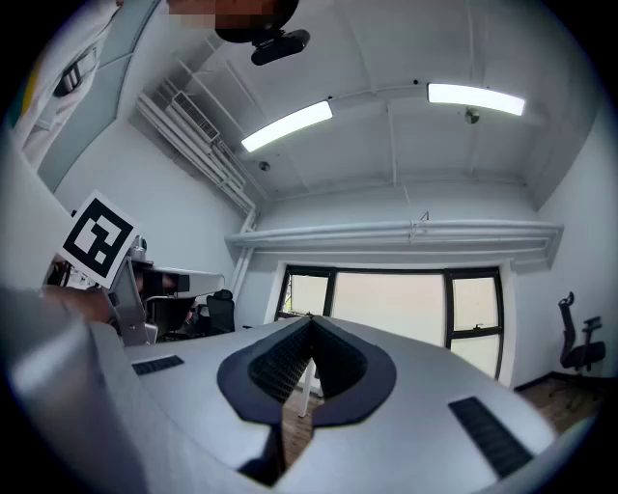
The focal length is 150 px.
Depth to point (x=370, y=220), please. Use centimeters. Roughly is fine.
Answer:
Roughly 201 centimeters from the viewpoint.
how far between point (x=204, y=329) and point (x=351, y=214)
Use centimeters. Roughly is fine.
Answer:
Estimated: 279 centimeters.
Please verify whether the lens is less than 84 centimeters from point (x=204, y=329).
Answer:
No.
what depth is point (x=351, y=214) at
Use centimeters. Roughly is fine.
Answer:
About 218 centimeters.
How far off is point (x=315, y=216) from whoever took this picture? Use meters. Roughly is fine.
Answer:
Close to 2.46 meters.
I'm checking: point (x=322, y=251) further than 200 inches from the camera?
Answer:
No.
